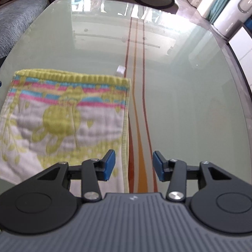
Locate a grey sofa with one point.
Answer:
(7,27)

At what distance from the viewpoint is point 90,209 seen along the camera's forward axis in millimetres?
50

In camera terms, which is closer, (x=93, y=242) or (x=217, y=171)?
(x=93, y=242)

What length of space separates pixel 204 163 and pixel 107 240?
0.255ft

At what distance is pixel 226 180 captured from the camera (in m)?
0.060

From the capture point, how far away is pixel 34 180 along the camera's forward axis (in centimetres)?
6.3

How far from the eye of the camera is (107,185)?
0.703 ft

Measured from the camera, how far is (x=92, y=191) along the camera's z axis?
63mm

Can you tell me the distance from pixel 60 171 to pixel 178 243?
0.074 metres

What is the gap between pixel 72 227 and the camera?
0.130ft

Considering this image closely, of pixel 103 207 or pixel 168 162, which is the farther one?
pixel 168 162

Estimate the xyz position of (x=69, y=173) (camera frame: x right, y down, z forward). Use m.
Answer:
(-0.038, 0.031, 0.088)

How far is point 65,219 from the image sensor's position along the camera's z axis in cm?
4.3

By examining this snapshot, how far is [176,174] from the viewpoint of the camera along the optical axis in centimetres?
7.7

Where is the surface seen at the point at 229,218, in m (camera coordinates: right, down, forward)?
(0.039, 0.036, 0.036)

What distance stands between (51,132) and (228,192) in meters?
0.234

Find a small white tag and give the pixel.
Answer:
[120, 69]
